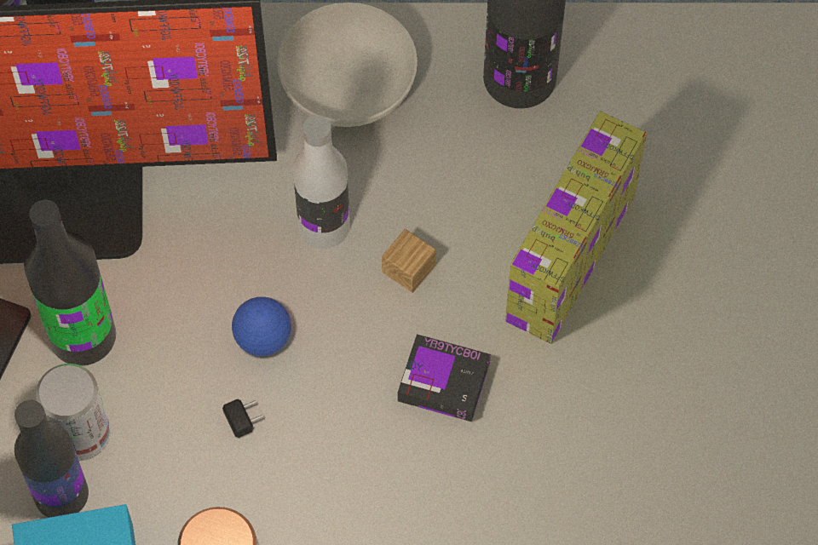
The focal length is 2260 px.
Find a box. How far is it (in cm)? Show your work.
Location: (574, 226)
Endpoints: (517, 327), (631, 125)
Apparent span = sqrt((631 - 517)^2 + (327 - 125)^2) = 232 px
Physical span ≈ 26.1 cm
Distance = focal length * physical span / apparent span = 2260 * 26.1 / 232 = 254.2 cm
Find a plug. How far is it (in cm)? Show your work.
Location: (239, 417)
Endpoints: (236, 399), (252, 431)
Apparent span = sqrt((252 - 236)^2 + (431 - 399)^2) = 36 px
Physical span ≈ 4.1 cm
Distance = focal length * physical span / apparent span = 2260 * 4.1 / 36 = 257.4 cm
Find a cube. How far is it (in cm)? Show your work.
Location: (408, 261)
Endpoints: (394, 280), (422, 240)
Apparent span = sqrt((422 - 394)^2 + (280 - 240)^2) = 49 px
Physical span ≈ 5.7 cm
Distance = focal length * physical span / apparent span = 2260 * 5.7 / 49 = 262.9 cm
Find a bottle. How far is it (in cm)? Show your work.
Location: (321, 187)
Endpoints: (294, 183), (347, 180)
Apparent span = sqrt((347 - 294)^2 + (183 - 180)^2) = 53 px
Physical span ≈ 5.8 cm
Distance = focal length * physical span / apparent span = 2260 * 5.8 / 53 = 247.3 cm
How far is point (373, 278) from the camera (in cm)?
258.8
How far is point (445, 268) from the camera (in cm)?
259.4
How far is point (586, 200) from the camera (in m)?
2.462
